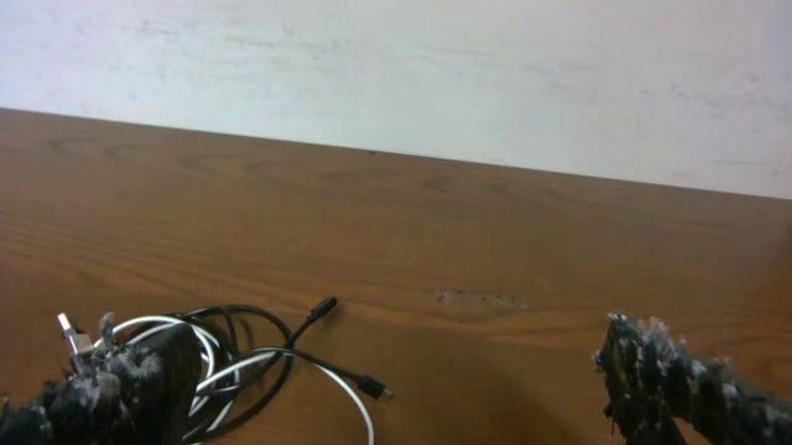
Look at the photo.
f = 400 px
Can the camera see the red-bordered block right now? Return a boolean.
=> False
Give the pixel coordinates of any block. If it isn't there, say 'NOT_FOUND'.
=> NOT_FOUND
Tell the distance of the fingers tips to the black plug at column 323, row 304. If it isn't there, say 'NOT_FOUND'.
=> The black plug at column 323, row 304 is 21.7 centimeters away.
